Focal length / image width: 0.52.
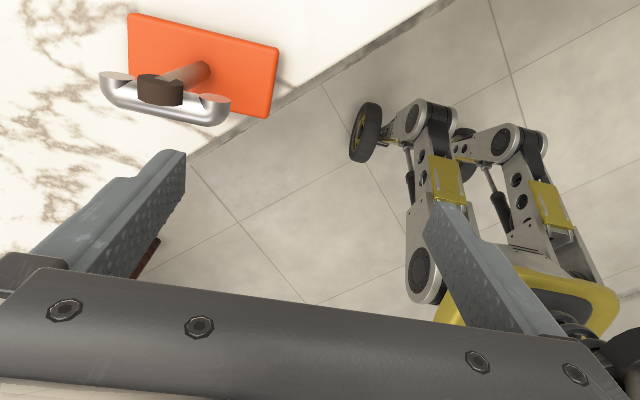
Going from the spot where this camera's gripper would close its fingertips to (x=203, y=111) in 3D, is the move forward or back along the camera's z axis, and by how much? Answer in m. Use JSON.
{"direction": "forward", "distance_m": 0.060}

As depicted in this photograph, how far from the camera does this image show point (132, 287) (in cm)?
6.0

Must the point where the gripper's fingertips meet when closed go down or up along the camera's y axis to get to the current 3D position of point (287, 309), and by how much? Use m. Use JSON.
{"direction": "down", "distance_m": 0.022}

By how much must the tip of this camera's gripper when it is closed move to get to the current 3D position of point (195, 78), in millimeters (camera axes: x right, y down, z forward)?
(-87, -86, 93)

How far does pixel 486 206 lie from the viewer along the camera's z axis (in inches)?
57.75

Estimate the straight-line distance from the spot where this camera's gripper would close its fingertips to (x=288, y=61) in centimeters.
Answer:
19.0

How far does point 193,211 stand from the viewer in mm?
1443

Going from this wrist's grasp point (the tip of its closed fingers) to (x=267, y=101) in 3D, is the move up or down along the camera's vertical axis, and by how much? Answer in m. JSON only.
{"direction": "up", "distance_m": 0.084}

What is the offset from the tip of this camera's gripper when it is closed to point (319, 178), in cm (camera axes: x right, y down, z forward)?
(0.1, -8.6, 123.2)

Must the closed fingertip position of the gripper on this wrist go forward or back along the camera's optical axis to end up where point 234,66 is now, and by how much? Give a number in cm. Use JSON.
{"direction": "forward", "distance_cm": 12.9}

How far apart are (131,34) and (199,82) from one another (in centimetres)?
7.1

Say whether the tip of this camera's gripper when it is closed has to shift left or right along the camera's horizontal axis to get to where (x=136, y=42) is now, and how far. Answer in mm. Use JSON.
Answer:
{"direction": "left", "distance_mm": 144}

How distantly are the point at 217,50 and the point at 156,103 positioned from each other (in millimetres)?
102

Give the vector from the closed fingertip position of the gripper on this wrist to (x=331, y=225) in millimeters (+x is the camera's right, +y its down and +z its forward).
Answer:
(54, 114, 1341)

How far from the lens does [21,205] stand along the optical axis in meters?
0.358

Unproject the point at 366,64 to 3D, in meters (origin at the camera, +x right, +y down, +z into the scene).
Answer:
(0.162, -0.472, 1.182)

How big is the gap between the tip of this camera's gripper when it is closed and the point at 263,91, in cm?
17.3

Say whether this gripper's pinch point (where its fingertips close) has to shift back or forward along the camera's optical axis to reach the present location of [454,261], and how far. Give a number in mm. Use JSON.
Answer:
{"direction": "back", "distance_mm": 21}

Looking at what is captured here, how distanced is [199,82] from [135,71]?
0.067m

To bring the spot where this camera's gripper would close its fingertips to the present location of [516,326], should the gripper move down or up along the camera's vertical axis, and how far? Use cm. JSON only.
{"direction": "down", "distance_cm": 3.7}
